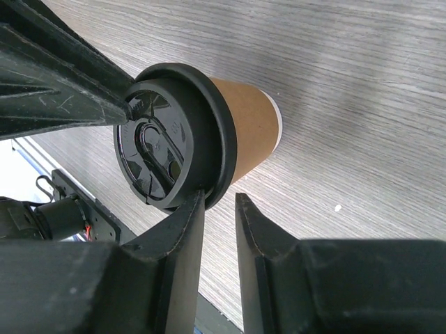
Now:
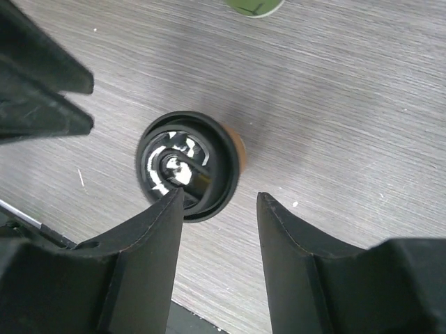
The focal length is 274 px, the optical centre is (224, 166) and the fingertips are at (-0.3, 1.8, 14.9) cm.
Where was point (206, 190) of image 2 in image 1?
[177, 181]
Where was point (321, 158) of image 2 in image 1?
[380, 145]
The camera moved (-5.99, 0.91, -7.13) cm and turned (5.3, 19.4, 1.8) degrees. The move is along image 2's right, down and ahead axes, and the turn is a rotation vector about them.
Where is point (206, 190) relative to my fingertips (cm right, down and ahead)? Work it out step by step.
In image 1: (177, 181)
Lens distortion: small
Corrected for the turn = (177, 181) rotated by (-5.3, -19.4, -1.8) degrees = (71, 214)
Parallax in x = 71 − 206 = -135 px
Pixels from centre = 71 − 224 = -153 px
Depth = (focal length × move right − pixels from centre × move ahead) ÷ parallax = (274 × (-5.99) − (-153) × (-7.13)) ÷ (-135) = (-1641.26 − 1090.89) ÷ (-135) = -2732.15 ÷ (-135) = 20.2 cm
Right of the camera = (x − centre x) × depth ÷ focal length = (206 − 224) × 20.2 ÷ 274 = -1.3 cm
Down from the camera = (y − centre y) × depth ÷ focal length = (190 − 166) × 20.2 ÷ 274 = 1.8 cm
Offset = (right, down, depth) − fingertips = (-1.3, 1.8, 20.2) − (-0.3, 1.8, 14.9) = (-1.0, 0.0, 5.3) cm
Between the fingers? no
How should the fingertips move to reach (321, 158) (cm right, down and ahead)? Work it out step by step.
In image 1: (380, 145)
Lens distortion: small
Corrected for the turn = (380, 145) rotated by (-5.3, -19.4, -1.8) degrees = (273, 169)
Parallax in x = 273 − 321 = -48 px
Pixels from centre = 273 − 224 = 49 px
Depth = (focal length × move right − pixels from centre × move ahead) ÷ parallax = (274 × (-5.99) − 49 × (-7.13)) ÷ (-48) = (-1641.26 − (-349.37)) ÷ (-48) = -1291.89 ÷ (-48) = 26.9 cm
Right of the camera = (x − centre x) × depth ÷ focal length = (321 − 224) × 26.9 ÷ 274 = 9.5 cm
Down from the camera = (y − centre y) × depth ÷ focal length = (158 − 166) × 26.9 ÷ 274 = -0.8 cm
Offset = (right, down, depth) − fingertips = (9.5, -0.8, 26.9) − (-0.3, 1.8, 14.9) = (9.8, -2.6, 12.0) cm
Between the fingers? no
